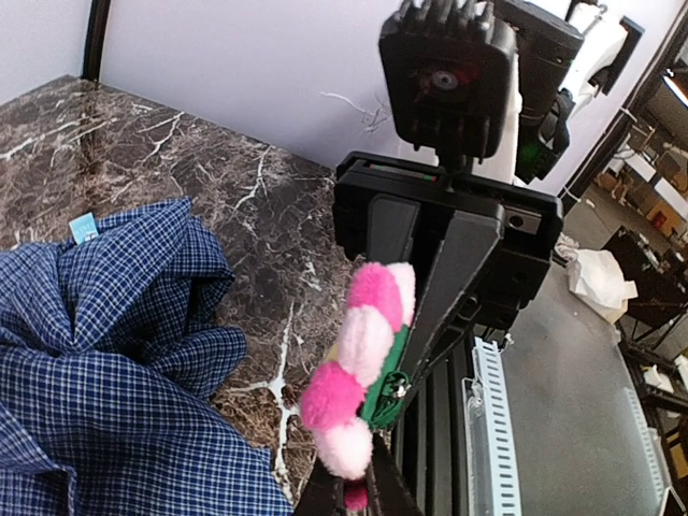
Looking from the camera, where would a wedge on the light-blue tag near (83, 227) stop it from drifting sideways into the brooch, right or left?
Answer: Right
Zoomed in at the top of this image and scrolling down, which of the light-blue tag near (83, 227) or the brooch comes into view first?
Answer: The light-blue tag
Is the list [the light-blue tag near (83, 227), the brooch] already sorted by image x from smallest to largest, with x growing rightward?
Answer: Yes
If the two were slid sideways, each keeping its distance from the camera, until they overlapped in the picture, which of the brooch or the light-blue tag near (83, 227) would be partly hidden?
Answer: The light-blue tag
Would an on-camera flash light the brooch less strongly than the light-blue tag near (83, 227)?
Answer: No
